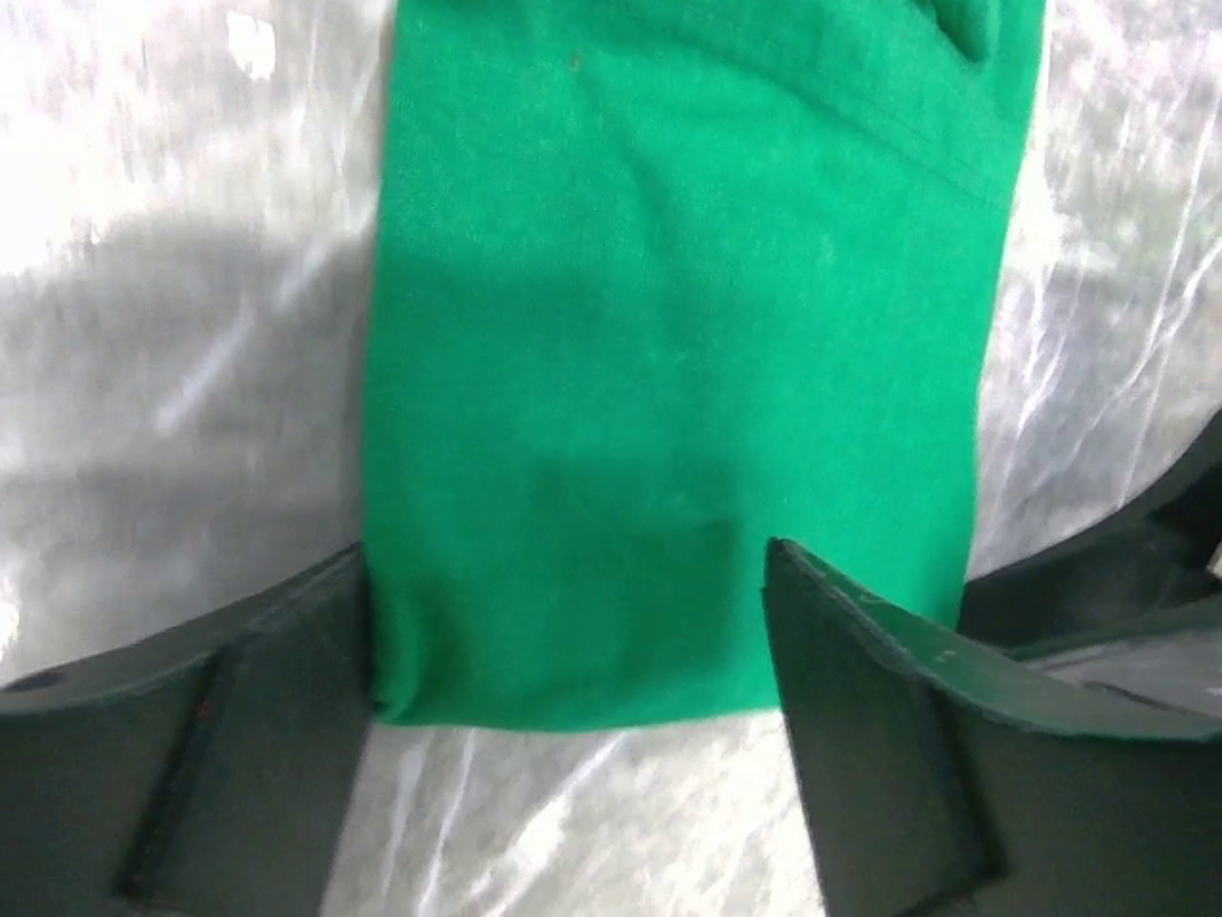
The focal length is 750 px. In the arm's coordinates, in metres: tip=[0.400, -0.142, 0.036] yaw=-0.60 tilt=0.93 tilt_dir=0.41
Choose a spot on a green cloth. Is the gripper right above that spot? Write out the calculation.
Green cloth: pixel (690, 247)
Spot straight below the gripper: (534, 534)
Offset right in the picture ≈ 0.040 m
Offset up in the picture ≈ 0.064 m
Picture right, in the arm's axes = (cos(yaw), sin(yaw)) = (cos(-0.60), sin(-0.60)) = (0.825, -0.565)
Picture up, in the arm's axes = (-sin(yaw), cos(yaw)) = (0.565, 0.825)
Move = offset right × picture right + offset up × picture up = 0.040 × (0.825, -0.565) + 0.064 × (0.565, 0.825) = (0.069, 0.030) m
Goal = tip + move = (0.400, -0.142) + (0.069, 0.030) = (0.469, -0.112) m
Distance to move = √(0.069² + 0.030²) = 0.075 m
Lined up (within 0.02 m)? 0.075 ≥ 0.02, so no
